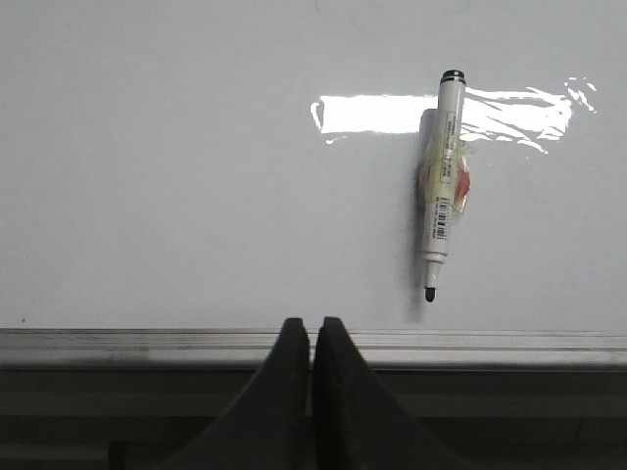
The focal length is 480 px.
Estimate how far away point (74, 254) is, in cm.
27.5
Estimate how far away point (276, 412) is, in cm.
7.4
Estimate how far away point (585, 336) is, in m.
0.28
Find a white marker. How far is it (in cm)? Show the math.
Pixel: (443, 170)
Edges: (433, 299), (448, 70)
Apparent size = sqrt((448 - 433)^2 + (299 - 70)^2) = 229 px
Real size: about 13.8 cm
Depth = focal length * real size / apparent size = 480 * 13.8 / 229 = 28.9 cm
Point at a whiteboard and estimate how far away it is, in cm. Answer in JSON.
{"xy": [210, 157], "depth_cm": 29.7}
